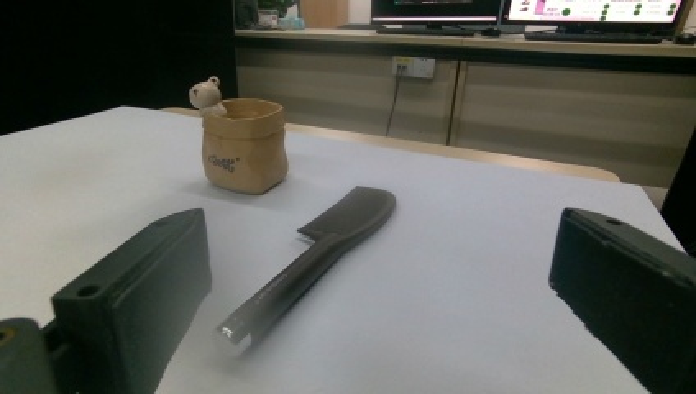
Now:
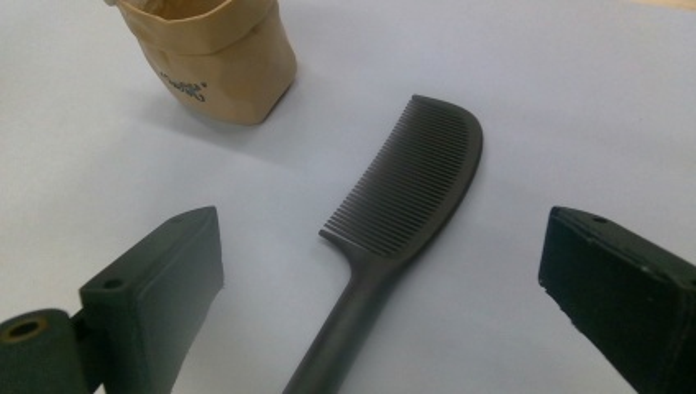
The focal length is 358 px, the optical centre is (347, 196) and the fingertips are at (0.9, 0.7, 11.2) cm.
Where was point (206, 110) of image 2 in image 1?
[230, 181]
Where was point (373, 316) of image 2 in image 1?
[327, 262]
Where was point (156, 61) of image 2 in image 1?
[211, 148]
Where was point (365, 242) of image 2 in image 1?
[324, 229]
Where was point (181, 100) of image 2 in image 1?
[212, 180]
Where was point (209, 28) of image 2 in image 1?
[253, 125]
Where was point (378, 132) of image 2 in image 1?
[335, 198]
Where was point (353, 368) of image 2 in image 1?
[312, 290]
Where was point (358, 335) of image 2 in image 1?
[317, 267]
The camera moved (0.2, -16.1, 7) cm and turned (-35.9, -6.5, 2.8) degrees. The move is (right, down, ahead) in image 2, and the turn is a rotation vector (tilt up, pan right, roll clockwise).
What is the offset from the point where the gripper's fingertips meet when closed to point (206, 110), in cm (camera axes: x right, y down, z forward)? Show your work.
Match in image 1: (230, 181)
Lens distortion: small
With the camera's turn undone = (230, 181) rotated by (35.9, 6.5, -2.8) degrees = (244, -74)
Disparity in y = -74 − 110 = -184 px
Pixels from centre = -74 − 196 = -270 px
Depth = (focal length × move down − pixels from centre × move ahead) ÷ disparity = (358 × (-16.1) − (-270) × 7) ÷ (-184) = (-5763.8 − (-1890)) ÷ (-184) = -3873.8 ÷ (-184) = 21.1 cm
Right of the camera = (x − centre x) × depth ÷ focal length = (206 − 347) × 21.1 ÷ 358 = -8.3 cm
Down from the camera = (y − centre y) × depth ÷ focal length = (110 − 196) × 21.1 ÷ 358 = -5.1 cm
From the fingertips = (right, down, depth) − fingertips = (-8.3, -5.1, 21.1) − (0.9, 0.7, 11.2) = (-9.2, -5.8, 9.9) cm
Between the fingers? no
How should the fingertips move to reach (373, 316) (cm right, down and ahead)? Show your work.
Match in image 1: (327, 262)
Lens distortion: small
With the camera's turn undone = (327, 262) rotated by (35.9, 6.5, -2.8) degrees = (367, 25)
Disparity in y = 25 − 316 = -291 px
Pixels from centre = 25 − 196 = -171 px
Depth = (focal length × move down − pixels from centre × move ahead) ÷ disparity = (358 × (-16.1) − (-171) × 7) ÷ (-291) = (-5763.8 − (-1197)) ÷ (-291) = -4566.8 ÷ (-291) = 15.7 cm
Right of the camera = (x − centre x) × depth ÷ focal length = (373 − 347) × 15.7 ÷ 358 = 1.1 cm
Down from the camera = (y − centre y) × depth ÷ focal length = (316 − 196) × 15.7 ÷ 358 = 5.3 cm
From the fingertips = (right, down, depth) − fingertips = (1.1, 5.3, 15.7) − (0.9, 0.7, 11.2) = (0.2, 4.6, 4.5) cm
Between the fingers? no
